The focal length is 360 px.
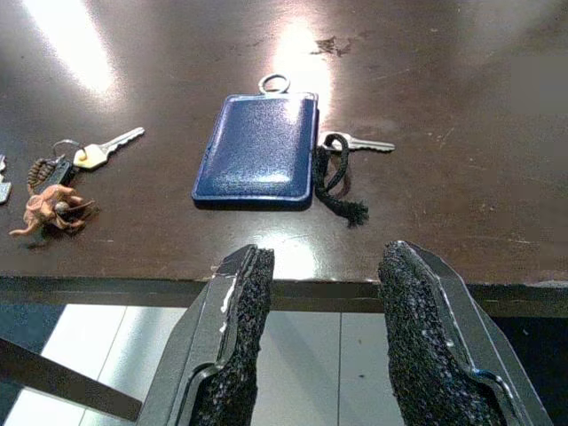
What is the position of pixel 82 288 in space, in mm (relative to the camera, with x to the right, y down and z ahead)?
(-117, 42, 199)

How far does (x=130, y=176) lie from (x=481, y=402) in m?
0.229

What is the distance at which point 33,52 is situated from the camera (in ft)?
1.208

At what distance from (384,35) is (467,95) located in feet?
0.354

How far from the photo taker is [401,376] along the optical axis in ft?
0.276

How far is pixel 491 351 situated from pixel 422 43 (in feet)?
1.000

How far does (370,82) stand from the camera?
0.910ft

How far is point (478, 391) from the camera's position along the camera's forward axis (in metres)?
0.063

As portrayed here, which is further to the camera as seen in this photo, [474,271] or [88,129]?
[88,129]

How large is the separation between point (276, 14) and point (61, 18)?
26.5 cm

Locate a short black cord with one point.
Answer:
(329, 201)

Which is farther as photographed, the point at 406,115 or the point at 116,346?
the point at 116,346

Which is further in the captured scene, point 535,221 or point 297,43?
point 297,43

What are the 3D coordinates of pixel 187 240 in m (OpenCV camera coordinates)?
(-0.057, 0.015, 0.199)

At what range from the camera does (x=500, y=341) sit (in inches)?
2.67

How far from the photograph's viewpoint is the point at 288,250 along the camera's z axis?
7.48 inches

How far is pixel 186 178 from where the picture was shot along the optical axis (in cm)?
22.9

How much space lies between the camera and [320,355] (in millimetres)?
830

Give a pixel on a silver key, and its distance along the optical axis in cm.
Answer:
(359, 142), 23.5 cm

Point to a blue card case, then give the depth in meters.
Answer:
[258,160], 0.221 meters
